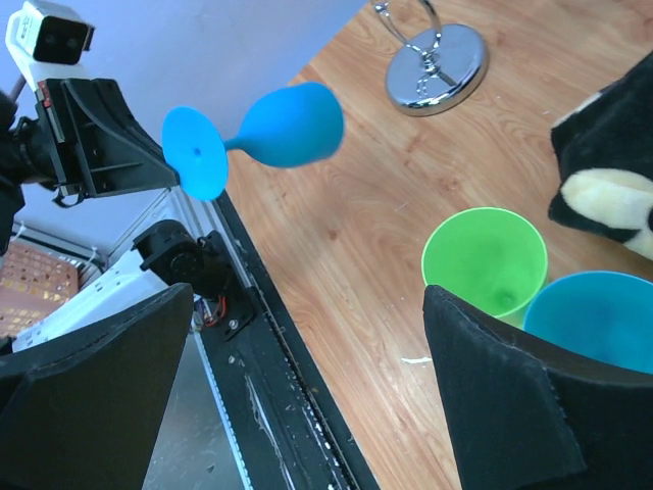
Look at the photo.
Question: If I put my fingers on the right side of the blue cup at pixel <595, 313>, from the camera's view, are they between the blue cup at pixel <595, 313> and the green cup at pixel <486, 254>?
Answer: No.

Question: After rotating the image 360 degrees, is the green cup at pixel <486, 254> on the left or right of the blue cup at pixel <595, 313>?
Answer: Left.

